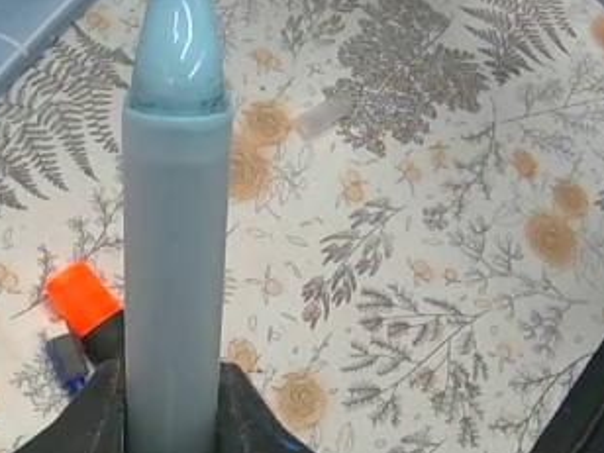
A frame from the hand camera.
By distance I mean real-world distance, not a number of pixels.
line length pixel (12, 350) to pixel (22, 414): 3.2cm
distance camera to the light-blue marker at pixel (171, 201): 9.9cm
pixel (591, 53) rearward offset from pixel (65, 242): 25.0cm
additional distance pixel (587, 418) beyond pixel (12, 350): 12.7cm
